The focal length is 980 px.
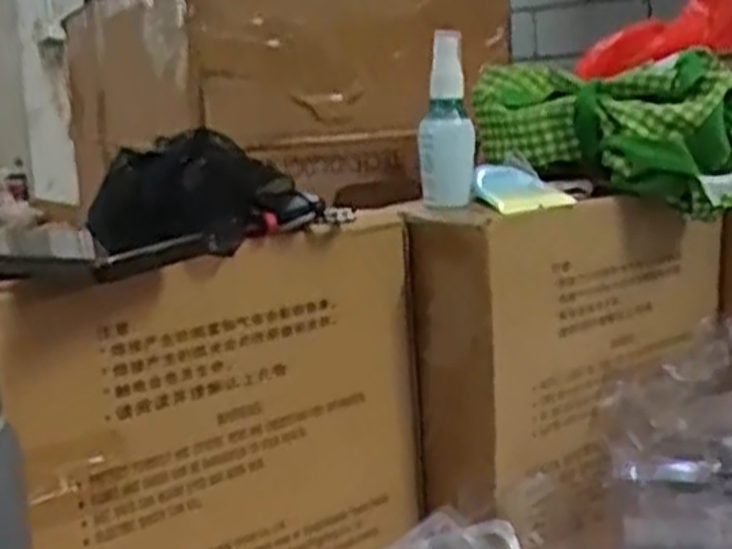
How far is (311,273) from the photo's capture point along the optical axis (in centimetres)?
62.9

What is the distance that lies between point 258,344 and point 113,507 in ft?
0.410

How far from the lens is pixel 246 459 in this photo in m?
0.609

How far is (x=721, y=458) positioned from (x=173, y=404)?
0.376 meters

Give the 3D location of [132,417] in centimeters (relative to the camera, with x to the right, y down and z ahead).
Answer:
(-13.3, 8.1, 55.9)

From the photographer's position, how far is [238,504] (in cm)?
60.9

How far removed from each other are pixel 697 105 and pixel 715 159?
0.040 m

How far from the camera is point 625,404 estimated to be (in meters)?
0.732

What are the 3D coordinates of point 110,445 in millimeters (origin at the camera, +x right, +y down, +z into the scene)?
(-143, 96, 552)

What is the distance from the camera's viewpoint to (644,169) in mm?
692

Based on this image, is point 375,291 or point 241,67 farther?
point 241,67

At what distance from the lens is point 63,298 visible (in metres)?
0.521

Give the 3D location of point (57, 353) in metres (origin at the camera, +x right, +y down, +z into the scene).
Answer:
(-0.164, 0.042, 0.525)

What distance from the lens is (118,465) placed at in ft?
1.832

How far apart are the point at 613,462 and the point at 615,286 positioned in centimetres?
13.5

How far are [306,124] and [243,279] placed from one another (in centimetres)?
29.9

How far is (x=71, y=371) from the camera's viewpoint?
0.531 metres

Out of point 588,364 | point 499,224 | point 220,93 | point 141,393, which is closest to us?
point 141,393

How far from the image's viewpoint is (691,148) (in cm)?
67.9

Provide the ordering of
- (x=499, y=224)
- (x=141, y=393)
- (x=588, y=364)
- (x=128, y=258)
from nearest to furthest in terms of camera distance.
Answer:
(x=128, y=258), (x=141, y=393), (x=499, y=224), (x=588, y=364)

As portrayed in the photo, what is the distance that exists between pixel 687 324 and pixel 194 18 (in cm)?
46.2

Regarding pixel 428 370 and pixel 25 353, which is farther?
pixel 428 370

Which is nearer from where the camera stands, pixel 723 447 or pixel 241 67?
pixel 723 447
